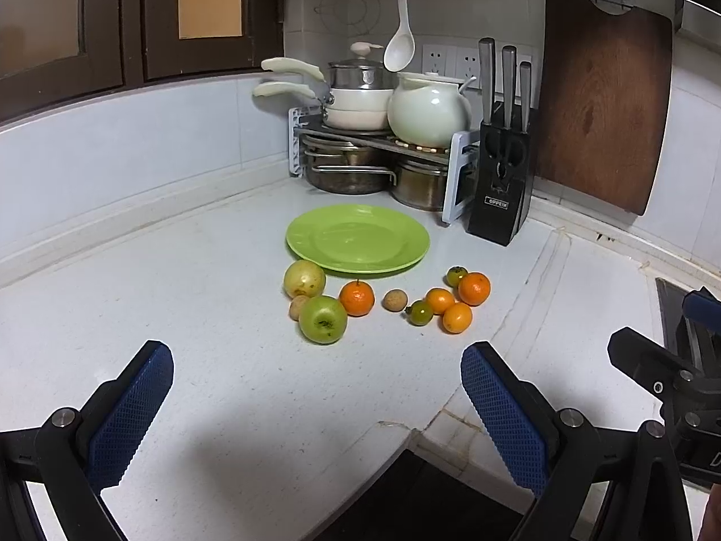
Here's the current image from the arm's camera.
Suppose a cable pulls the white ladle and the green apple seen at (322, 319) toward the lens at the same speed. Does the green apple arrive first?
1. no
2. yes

2.

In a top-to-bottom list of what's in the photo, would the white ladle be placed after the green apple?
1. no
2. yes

1.

